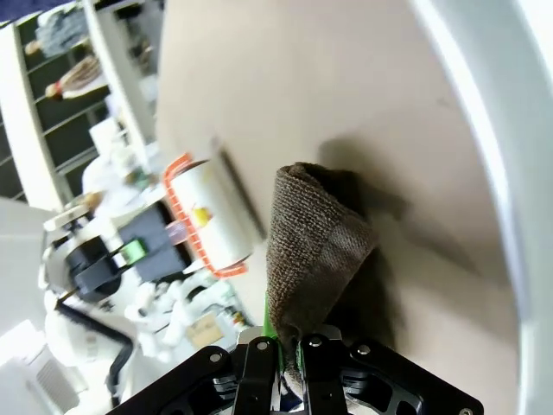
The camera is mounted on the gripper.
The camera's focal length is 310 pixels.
<question>What distance is point 231,151 from the camera at in cm? Digits only.</question>
<answer>30.0</answer>
<question>What distance is point 23,331 from the camera at in cm? Digits only.</question>
<answer>204.5</answer>
<question>What distance is point 460,169 from the camera at in cm? Digits only.</question>
<answer>9.5</answer>
<question>What distance is point 288,357 from the camera at in cm? Digits only.</question>
<answer>11.1</answer>
<question>What distance is point 45,197 from the camera at in cm? Digits only.</question>
<answer>412.6</answer>
<question>What distance is point 231,217 from the camera at in cm? Digits only.</question>
<answer>30.3</answer>
<question>What depth does the camera see point 508,402 at in cm? Digits only.</question>
<answer>11.0</answer>
